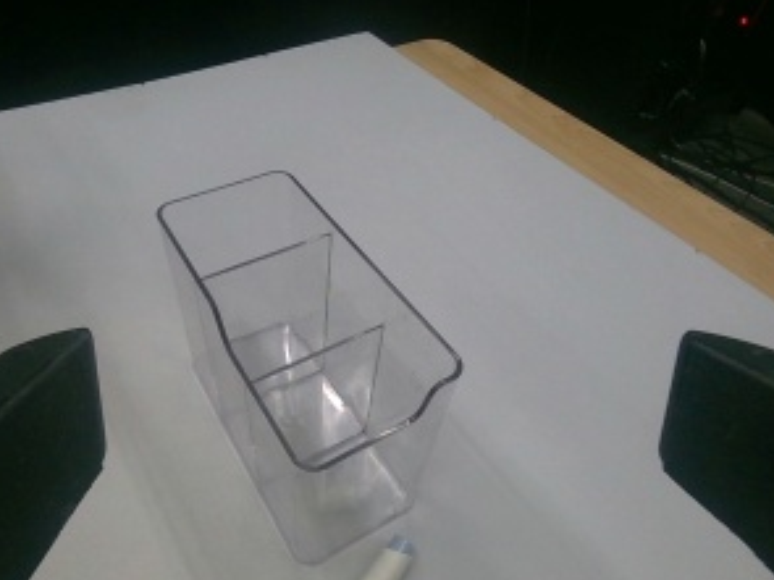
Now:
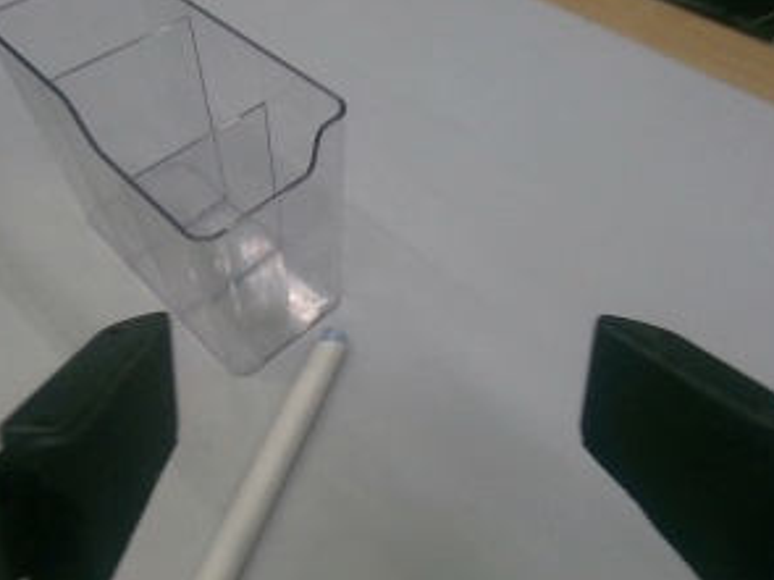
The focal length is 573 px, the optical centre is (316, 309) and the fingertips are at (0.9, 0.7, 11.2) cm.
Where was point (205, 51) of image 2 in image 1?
[338, 265]
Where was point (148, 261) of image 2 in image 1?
[239, 420]
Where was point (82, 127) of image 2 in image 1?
[221, 328]
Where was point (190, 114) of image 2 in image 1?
[309, 298]
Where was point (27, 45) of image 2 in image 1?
[189, 241]
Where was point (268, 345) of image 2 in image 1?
[337, 540]
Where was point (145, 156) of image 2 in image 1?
[262, 315]
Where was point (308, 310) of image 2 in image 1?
[381, 512]
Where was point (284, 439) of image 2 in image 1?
out of view
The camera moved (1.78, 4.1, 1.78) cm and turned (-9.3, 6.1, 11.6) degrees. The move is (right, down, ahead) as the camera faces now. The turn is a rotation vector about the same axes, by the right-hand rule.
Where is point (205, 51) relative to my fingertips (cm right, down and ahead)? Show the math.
Match in image 1: (338, 265)
Lens distortion: small
Corrected for the turn = (338, 265) rotated by (9.3, -6.1, -11.6) degrees = (258, 172)
Shift in y = 172 - 51 = 121 px
Pixels from centre = 172 - 309 = -137 px
Depth = (focal length * move down - pixels from centre * move ahead) / shift = (573 * 4.1 - (-137) * 1.78) / 121 = (2349.3 - (-243.86)) / 121 = 2593.16 / 121 = 21.4 cm
Right of the camera = (x - centre x) * depth / focal length = (205 - 316) * 21.4 / 573 = -4.1 cm
Down from the camera = (y - centre y) * depth / focal length = (51 - 309) * 21.4 / 573 = -9.6 cm
Offset = (right, down, depth) - fingertips = (-4.1, -9.6, 21.4) - (0.9, 0.7, 11.2) = (-5.0, -10.3, 10.2) cm
Between the fingers? no
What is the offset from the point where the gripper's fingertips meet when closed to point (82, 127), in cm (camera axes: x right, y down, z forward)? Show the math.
Match in image 1: (221, 328)
Lens distortion: small
Corrected for the turn = (221, 328) rotated by (9.3, -6.1, -11.6) degrees = (153, 260)
Shift in y = 260 - 127 = 133 px
Pixels from centre = 260 - 309 = -49 px
Depth = (focal length * move down - pixels from centre * move ahead) / shift = (573 * 4.1 - (-49) * 1.78) / 133 = (2349.3 - (-87.22)) / 133 = 2436.52 / 133 = 18.3 cm
Right of the camera = (x - centre x) * depth / focal length = (82 - 316) * 18.3 / 573 = -7.5 cm
Down from the camera = (y - centre y) * depth / focal length = (127 - 309) * 18.3 / 573 = -5.8 cm
Offset = (right, down, depth) - fingertips = (-7.5, -5.8, 18.3) - (0.9, 0.7, 11.2) = (-8.4, -6.5, 7.1) cm
Between the fingers? no
